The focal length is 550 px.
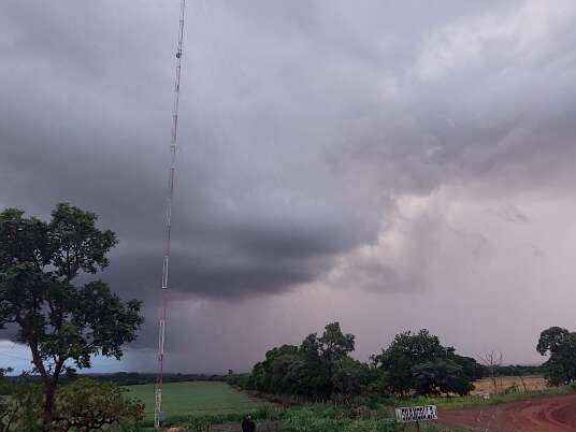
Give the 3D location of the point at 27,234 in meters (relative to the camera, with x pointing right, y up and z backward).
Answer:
(-9.19, -0.66, -19.42)

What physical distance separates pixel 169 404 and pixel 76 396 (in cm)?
6481

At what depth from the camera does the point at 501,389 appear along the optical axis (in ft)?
253

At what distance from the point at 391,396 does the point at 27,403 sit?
65697mm

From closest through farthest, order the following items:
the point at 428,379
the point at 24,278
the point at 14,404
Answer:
the point at 14,404 → the point at 24,278 → the point at 428,379

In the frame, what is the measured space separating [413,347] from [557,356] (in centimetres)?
1811

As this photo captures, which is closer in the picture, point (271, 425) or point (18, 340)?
point (18, 340)

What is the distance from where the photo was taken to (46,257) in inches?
784

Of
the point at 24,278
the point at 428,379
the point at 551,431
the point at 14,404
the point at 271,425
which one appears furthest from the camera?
the point at 428,379

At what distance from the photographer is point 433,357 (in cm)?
7553

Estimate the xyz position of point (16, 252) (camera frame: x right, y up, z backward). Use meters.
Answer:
(-9.66, -1.28, -19.60)

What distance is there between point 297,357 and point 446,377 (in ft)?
64.6

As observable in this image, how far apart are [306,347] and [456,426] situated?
3230cm

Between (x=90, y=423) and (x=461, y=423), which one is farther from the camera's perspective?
(x=461, y=423)

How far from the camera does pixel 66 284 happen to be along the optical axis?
20.1 metres

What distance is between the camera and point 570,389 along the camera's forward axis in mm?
55498

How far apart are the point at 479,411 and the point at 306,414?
1344 centimetres

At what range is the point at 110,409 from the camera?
15460 mm

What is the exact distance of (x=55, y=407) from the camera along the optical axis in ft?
51.1

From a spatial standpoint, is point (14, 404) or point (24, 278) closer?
point (14, 404)

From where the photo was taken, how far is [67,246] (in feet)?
65.4

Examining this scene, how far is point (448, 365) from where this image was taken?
7046cm

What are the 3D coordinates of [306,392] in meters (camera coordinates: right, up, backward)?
(2.37, -22.18, -69.25)
